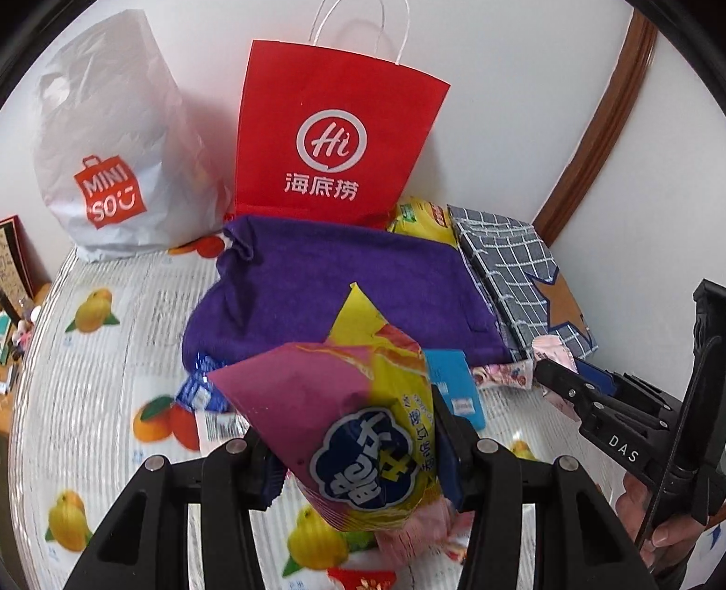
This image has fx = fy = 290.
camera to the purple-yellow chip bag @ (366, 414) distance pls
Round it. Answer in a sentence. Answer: From where the picture was taken, the purple-yellow chip bag @ (366, 414) is about 8 centimetres away.
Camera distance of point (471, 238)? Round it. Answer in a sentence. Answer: Measured from the camera, point (471, 238) is 44 centimetres away.
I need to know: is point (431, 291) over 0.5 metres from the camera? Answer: No
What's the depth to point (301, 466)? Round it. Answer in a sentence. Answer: Point (301, 466) has a depth from the camera of 7 centimetres.
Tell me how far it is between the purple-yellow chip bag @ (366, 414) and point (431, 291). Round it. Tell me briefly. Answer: Straight-line distance, the purple-yellow chip bag @ (366, 414) to point (431, 291): 35 centimetres.
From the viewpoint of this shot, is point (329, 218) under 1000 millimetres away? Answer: Yes
